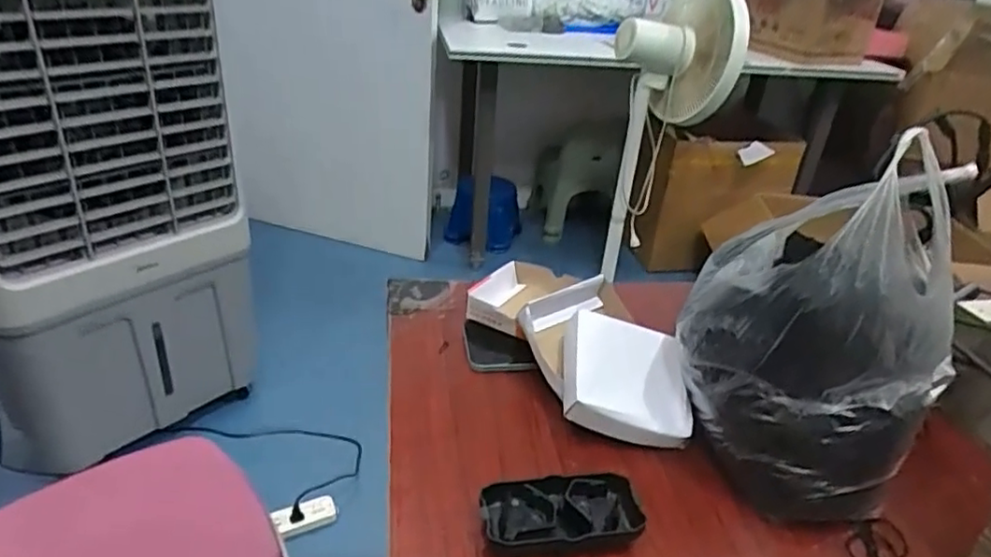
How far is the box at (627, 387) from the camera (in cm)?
54.5
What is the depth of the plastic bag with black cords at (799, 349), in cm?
47.0
